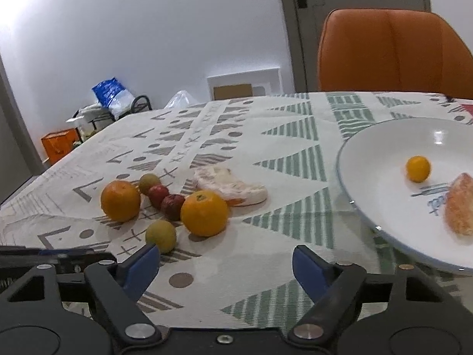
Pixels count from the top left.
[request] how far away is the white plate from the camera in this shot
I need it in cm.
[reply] 19.5 cm.
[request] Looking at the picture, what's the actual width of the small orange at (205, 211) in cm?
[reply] 3.8 cm.
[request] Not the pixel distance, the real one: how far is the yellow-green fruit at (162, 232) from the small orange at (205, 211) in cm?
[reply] 3.8 cm.
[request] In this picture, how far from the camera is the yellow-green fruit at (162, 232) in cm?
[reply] 21.8 cm.
